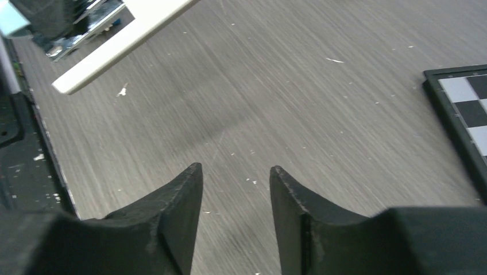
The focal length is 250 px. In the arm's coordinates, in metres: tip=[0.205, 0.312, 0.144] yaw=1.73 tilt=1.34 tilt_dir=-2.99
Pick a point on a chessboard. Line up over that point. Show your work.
Chessboard: at (455, 85)
Where the gripper would land: (233, 212)
Offset right in the image: about 0.282 m
Offset up in the image: about 0.153 m
Image right, in the arm's axes = (cos(yaw), sin(yaw)) = (cos(1.73), sin(1.73)) = (-0.159, 0.987)
Image up, in the arm's axes = (-sin(yaw), cos(yaw)) = (-0.987, -0.159)
Move = offset right * image right + offset up * image up = 0.282 * (-0.159, 0.987) + 0.153 * (-0.987, -0.159) = (-0.196, 0.254) m
New position = tip + move = (0.205, 0.312) + (-0.196, 0.254) = (0.009, 0.566) m
Distance to move = sqrt((-0.196)^2 + 0.254^2) = 0.321 m
Lined up before the move (within 0.02 m)? 0.321 >= 0.02, so no
